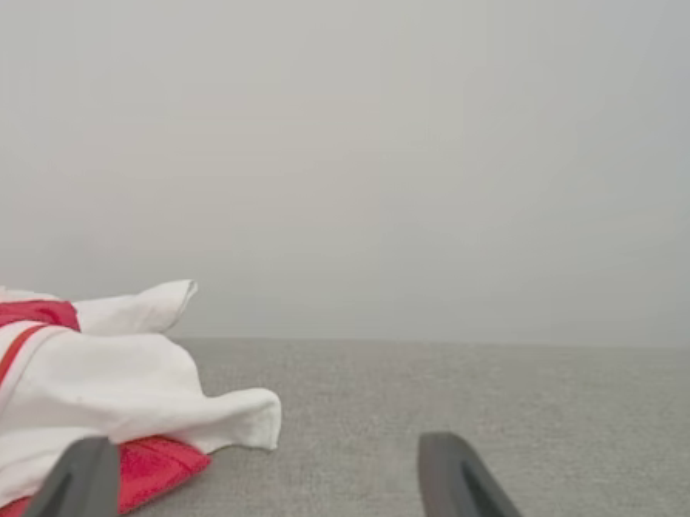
<question>how about the spot at pixel (595, 480), is it farther than 70 cm from the camera</question>
<answer>no</answer>
<question>How far does the camera sit from the spot at pixel (202, 119)?</question>
<answer>From the lens, the spot at pixel (202, 119) is about 54.3 cm away.</answer>
<question>How much distance separates the camera from the spot at pixel (182, 8)?</question>
<answer>The range from the camera to the spot at pixel (182, 8) is 51.3 cm.</answer>
